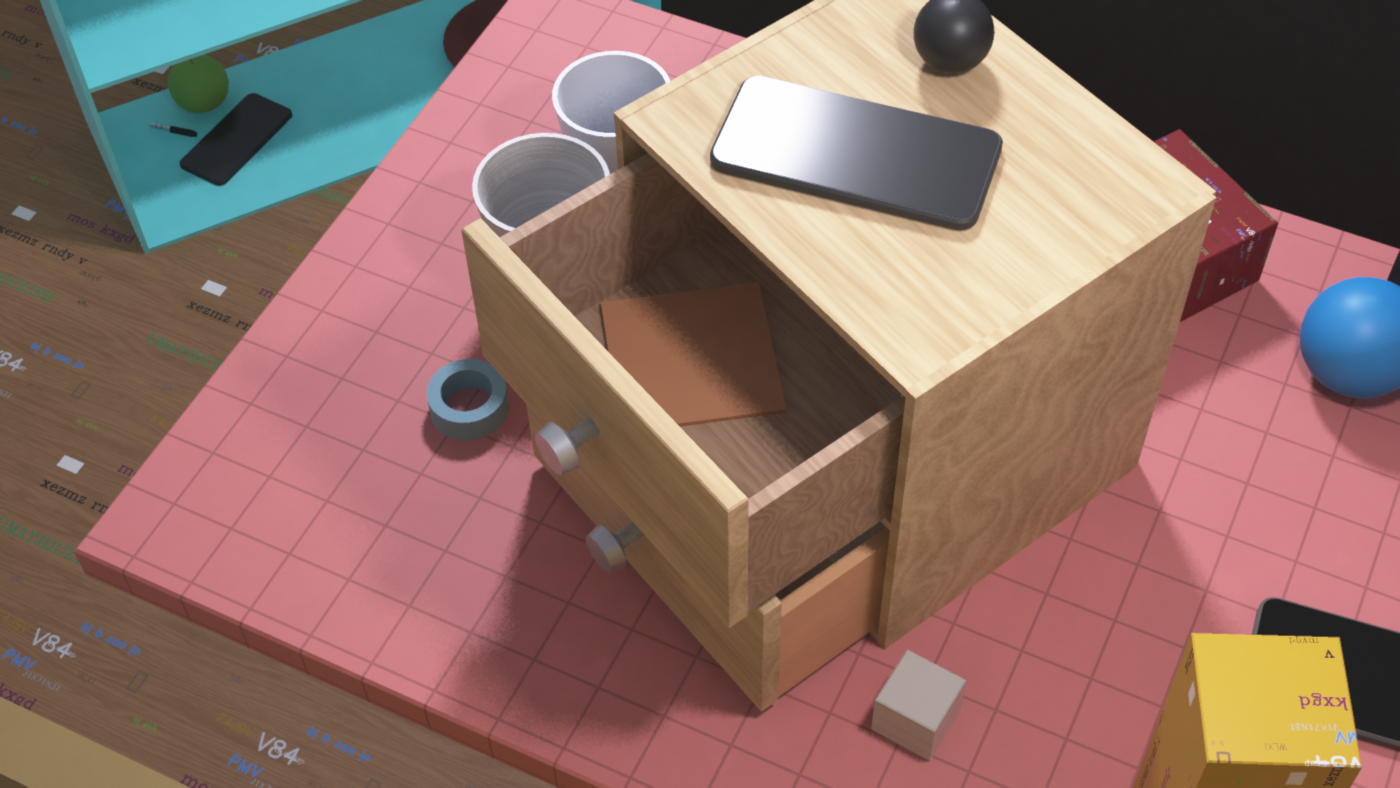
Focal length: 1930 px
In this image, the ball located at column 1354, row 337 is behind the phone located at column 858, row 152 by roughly 15.9 cm.
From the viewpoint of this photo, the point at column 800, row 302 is 109.4 cm away.
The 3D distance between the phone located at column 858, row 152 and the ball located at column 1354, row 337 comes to 35.8 cm.
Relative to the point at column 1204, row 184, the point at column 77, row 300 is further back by 142.7 cm.
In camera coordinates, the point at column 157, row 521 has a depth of 116.5 cm.
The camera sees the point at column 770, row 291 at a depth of 109.9 cm.
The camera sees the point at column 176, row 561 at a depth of 114.8 cm.
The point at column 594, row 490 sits 111.4 cm from the camera.
